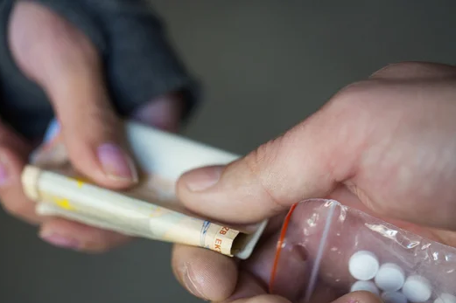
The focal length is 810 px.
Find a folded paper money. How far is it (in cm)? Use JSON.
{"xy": [144, 197], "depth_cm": 23.6}
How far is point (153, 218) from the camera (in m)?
0.219
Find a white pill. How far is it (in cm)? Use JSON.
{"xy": [389, 278], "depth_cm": 20.9}
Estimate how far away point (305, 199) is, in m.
0.211
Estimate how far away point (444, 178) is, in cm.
18.9
